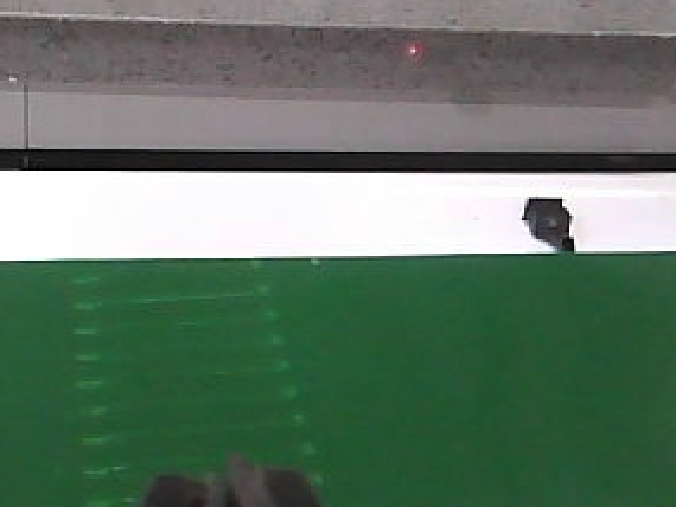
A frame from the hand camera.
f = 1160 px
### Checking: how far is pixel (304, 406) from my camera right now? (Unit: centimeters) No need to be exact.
Its depth is about 42 cm.

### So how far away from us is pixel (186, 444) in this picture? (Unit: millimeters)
Roughly 398 mm.

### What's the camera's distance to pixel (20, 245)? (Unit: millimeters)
Somewhere near 589 mm.

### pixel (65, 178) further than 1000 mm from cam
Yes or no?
No

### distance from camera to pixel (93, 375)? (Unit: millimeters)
Around 419 mm.

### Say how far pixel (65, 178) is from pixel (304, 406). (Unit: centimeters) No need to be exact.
The distance is about 28 cm.

